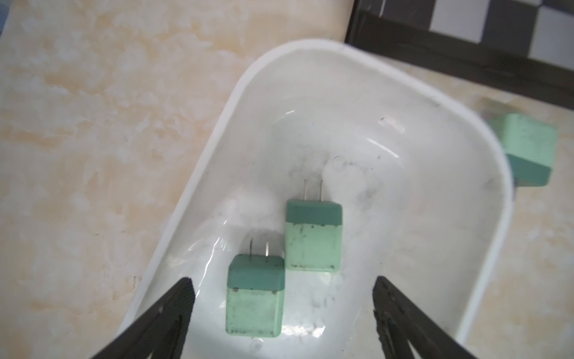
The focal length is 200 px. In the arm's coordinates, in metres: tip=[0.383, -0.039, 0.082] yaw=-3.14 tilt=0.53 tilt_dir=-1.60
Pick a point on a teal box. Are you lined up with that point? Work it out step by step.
Teal box: pixel (314, 220)
Where the gripper would land: (284, 256)
Gap right in the image ≈ 0.021 m
Gap up in the image ≈ 0.024 m
Image right, in the arm's axes = (cos(yaw), sin(yaw)) = (cos(-3.14), sin(-3.14)) = (-1.000, -0.002)
Image up, in the arm's axes = (-sin(yaw), cos(yaw)) = (0.002, -1.000)
Move = gap right × image right + gap up × image up = 0.021 × (-1.000, -0.002) + 0.024 × (0.002, -1.000) = (-0.021, -0.024) m
New position = tip + move = (0.383, -0.039) + (-0.021, -0.024) = (0.362, -0.063) m
Length of the move = √((-0.021)² + (-0.024)²) = 0.032 m
Lined up (within 0.02 m)? 0.032 ≥ 0.02, so no
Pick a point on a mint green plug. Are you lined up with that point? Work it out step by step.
Mint green plug: pixel (521, 144)
Where the gripper would land: (284, 256)
Gap right in the image ≈ 0.175 m
Gap up in the image ≈ 0.075 m
Image right, in the arm's axes = (cos(yaw), sin(yaw)) = (cos(-3.14), sin(-3.14)) = (-1.000, -0.002)
Image up, in the arm's axes = (-sin(yaw), cos(yaw)) = (0.002, -1.000)
Move = gap right × image right + gap up × image up = 0.175 × (-1.000, -0.002) + 0.075 × (0.002, -1.000) = (-0.175, -0.075) m
New position = tip + move = (0.383, -0.039) + (-0.175, -0.075) = (0.208, -0.114) m
Length of the move = √((-0.175)² + (-0.075)²) = 0.190 m
Lined up (within 0.02 m)? 0.190 ≥ 0.02, so no
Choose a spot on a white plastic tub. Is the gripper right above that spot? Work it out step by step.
White plastic tub: pixel (326, 115)
Where the gripper would land: (284, 256)
Gap right in the image ≈ 0.035 m
Gap up in the image ≈ 0.102 m
Image right, in the arm's axes = (cos(yaw), sin(yaw)) = (cos(-3.14), sin(-3.14)) = (-1.000, -0.002)
Image up, in the arm's axes = (-sin(yaw), cos(yaw)) = (0.002, -1.000)
Move = gap right × image right + gap up × image up = 0.035 × (-1.000, -0.002) + 0.102 × (0.002, -1.000) = (-0.035, -0.102) m
New position = tip + move = (0.383, -0.039) + (-0.035, -0.102) = (0.348, -0.141) m
Length of the move = √((-0.035)² + (-0.102)²) = 0.108 m
Lined up (within 0.02 m)? 0.108 ≥ 0.02, so no
